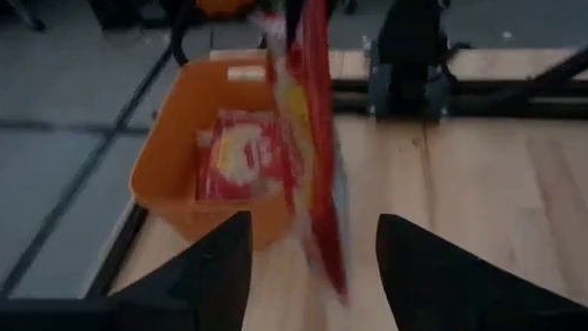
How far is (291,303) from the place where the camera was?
1.414 feet

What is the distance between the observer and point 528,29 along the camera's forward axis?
228.7 centimetres

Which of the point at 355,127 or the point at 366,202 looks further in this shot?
the point at 355,127

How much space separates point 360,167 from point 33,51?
310.3 centimetres

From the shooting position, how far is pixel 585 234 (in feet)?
1.47

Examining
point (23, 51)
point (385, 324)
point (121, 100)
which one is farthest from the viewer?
point (23, 51)

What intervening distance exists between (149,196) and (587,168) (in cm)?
57.2

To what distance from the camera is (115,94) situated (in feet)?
7.43

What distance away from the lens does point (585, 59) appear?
1.648ft

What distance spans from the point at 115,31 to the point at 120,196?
1683 millimetres

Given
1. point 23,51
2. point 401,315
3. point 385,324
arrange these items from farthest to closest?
point 23,51
point 385,324
point 401,315

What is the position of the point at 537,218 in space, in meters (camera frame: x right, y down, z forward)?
(0.302, 0.066, 0.469)

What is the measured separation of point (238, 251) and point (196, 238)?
406 mm

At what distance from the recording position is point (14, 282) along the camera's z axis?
4.788 feet

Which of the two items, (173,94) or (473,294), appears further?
(173,94)

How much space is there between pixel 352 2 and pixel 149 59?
1.49 meters

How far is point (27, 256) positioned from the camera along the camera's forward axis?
153.7cm

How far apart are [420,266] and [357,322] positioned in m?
0.36

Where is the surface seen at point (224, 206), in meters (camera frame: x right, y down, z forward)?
(-0.072, 0.042, 0.390)

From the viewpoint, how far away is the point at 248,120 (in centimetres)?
58.5

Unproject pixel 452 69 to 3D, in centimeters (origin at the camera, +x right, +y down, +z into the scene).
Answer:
(28.6, -17.4, 68.1)

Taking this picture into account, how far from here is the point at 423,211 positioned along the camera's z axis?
0.49 metres

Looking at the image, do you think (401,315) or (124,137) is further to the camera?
(124,137)
